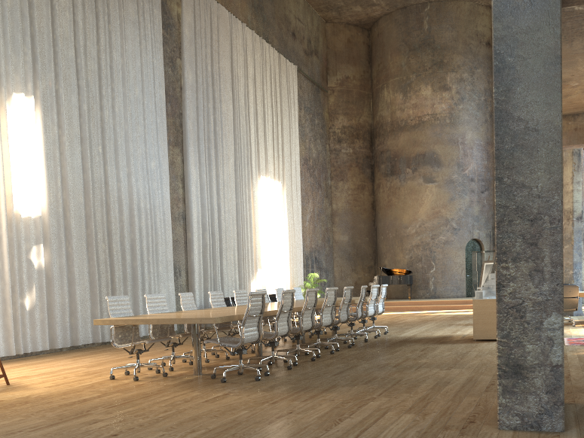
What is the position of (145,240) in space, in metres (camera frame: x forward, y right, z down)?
(14.72, -3.19, 0.48)

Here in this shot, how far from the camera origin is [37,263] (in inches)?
457

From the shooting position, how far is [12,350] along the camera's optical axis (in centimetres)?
1077

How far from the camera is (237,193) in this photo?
1915 cm

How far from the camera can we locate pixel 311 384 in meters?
6.94

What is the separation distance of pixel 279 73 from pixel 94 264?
1188cm

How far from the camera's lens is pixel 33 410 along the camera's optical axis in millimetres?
6036

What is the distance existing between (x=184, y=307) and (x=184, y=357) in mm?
973

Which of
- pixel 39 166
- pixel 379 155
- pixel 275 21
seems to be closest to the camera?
pixel 39 166

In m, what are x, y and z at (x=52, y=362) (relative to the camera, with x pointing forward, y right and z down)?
(10.27, -3.76, 2.24)

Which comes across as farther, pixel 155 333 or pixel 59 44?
pixel 59 44

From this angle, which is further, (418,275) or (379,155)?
(379,155)

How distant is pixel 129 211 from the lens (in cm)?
1427

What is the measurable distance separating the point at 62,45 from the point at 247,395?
8926mm

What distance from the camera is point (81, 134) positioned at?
13146 mm

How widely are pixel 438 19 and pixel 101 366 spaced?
2127 cm

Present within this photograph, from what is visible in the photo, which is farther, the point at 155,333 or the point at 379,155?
the point at 379,155

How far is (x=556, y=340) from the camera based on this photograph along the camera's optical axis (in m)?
4.44

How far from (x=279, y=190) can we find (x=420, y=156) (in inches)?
273

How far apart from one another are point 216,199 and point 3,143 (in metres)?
7.30

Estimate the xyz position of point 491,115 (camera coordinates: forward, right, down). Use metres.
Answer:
(26.89, 7.86, -4.01)

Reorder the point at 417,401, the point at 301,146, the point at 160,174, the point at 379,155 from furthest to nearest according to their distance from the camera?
the point at 379,155, the point at 301,146, the point at 160,174, the point at 417,401

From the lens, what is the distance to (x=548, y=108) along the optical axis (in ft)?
15.1
